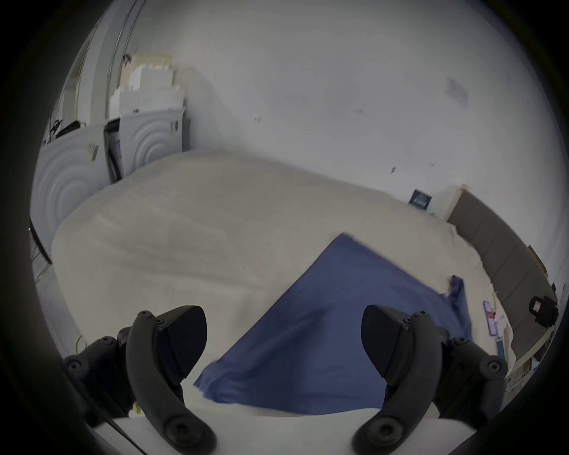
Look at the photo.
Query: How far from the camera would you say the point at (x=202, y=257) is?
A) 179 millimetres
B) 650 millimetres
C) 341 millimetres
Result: C)
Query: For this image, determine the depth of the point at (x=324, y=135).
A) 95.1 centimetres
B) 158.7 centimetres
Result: A)
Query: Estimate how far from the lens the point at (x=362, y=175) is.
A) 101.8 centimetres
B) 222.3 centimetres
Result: A)
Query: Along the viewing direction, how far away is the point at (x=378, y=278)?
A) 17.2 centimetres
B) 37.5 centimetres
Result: B)
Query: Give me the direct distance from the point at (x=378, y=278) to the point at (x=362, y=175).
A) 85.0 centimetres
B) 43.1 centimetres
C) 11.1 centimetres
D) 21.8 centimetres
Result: A)
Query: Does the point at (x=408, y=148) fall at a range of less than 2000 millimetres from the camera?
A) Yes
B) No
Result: A)
